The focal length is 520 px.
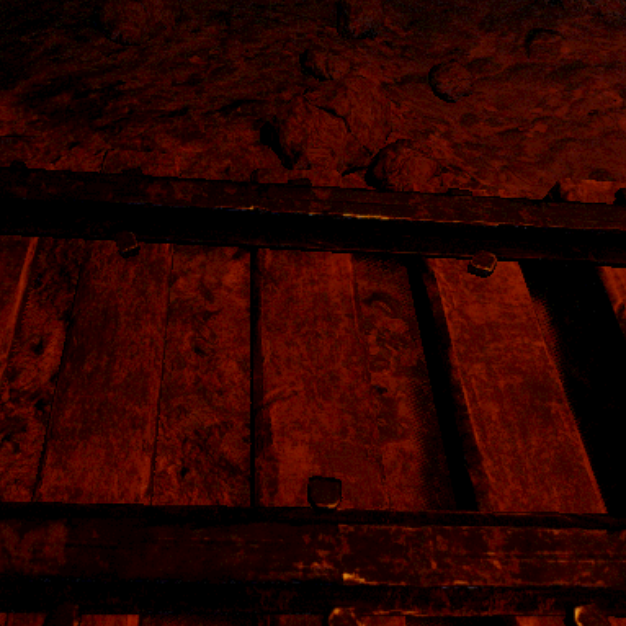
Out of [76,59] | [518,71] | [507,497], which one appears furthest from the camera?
[518,71]

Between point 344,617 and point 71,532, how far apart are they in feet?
1.38

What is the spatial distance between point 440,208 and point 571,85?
4.28 feet

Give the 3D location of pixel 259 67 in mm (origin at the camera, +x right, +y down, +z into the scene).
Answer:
(-191, -837, 1725)

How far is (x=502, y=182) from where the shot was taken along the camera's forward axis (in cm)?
177

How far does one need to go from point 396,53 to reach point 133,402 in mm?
1843

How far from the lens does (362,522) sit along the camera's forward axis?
0.86 meters

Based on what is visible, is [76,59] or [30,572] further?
[76,59]

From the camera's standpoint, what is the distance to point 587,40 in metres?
2.30

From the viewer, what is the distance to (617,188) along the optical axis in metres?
1.55

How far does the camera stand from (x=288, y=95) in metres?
1.67

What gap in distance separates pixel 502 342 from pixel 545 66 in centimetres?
154

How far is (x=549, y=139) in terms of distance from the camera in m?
1.99

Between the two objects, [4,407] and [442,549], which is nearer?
[442,549]

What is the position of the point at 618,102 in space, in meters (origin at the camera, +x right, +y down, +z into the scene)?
(1.14, -0.81, 2.13)

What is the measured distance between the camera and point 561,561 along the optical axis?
90 cm

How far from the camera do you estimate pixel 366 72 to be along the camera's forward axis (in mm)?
1924

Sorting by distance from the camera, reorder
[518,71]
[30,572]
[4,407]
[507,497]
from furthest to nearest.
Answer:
1. [518,71]
2. [507,497]
3. [4,407]
4. [30,572]

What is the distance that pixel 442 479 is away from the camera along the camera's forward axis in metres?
1.18

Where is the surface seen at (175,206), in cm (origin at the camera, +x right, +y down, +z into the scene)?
(-31, -23, 110)

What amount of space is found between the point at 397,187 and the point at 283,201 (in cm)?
40

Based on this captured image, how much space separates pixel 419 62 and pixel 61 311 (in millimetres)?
1785
